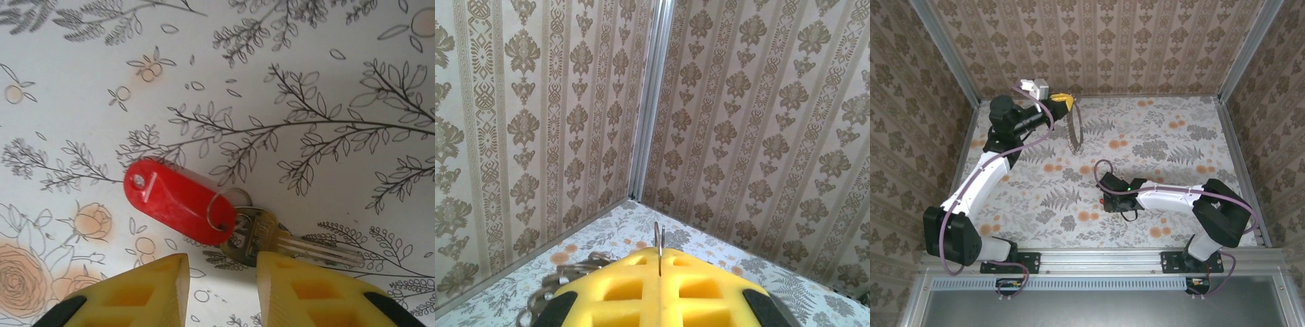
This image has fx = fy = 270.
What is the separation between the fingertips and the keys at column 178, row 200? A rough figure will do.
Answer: 0.03 m
